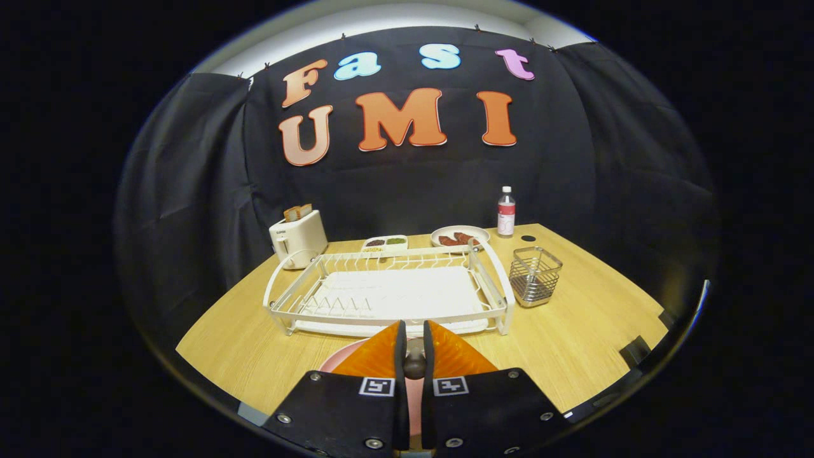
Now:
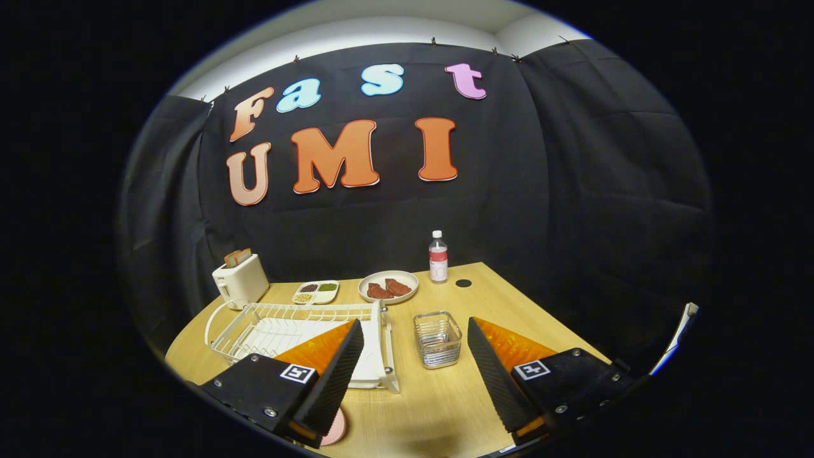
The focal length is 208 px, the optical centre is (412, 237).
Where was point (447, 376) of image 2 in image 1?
[545, 314]
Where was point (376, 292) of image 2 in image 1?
[449, 243]
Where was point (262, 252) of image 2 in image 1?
[320, 210]
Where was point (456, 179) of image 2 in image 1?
[515, 146]
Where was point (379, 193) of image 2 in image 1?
[445, 153]
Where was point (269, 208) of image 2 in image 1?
[329, 167]
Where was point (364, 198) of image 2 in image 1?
[430, 157]
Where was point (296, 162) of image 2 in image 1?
[361, 122]
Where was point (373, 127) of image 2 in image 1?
[439, 94]
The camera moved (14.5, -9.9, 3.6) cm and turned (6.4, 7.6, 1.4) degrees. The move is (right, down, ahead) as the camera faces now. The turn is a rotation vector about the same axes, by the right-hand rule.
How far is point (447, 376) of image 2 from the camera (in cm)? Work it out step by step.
Same point in image 1: (545, 314)
Lens distortion: too large to triangulate
Estimated depth ≈ 28.8 cm
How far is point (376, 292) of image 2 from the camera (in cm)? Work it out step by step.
Same point in image 1: (449, 243)
Lens distortion: too large to triangulate
Estimated depth ≈ 61.3 cm
